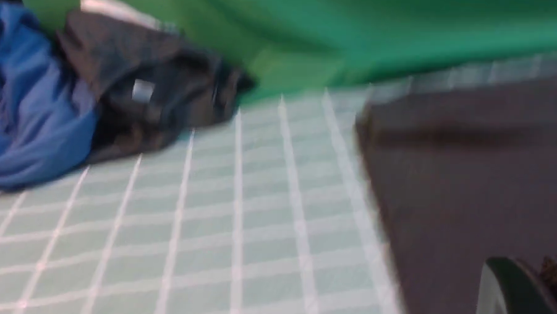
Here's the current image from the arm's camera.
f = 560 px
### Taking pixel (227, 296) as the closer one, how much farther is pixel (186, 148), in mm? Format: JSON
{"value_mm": 188}

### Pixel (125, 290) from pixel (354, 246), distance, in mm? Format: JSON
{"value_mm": 160}

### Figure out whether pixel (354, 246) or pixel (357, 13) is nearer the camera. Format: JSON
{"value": "pixel (354, 246)"}

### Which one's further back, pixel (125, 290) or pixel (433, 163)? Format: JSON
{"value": "pixel (433, 163)"}

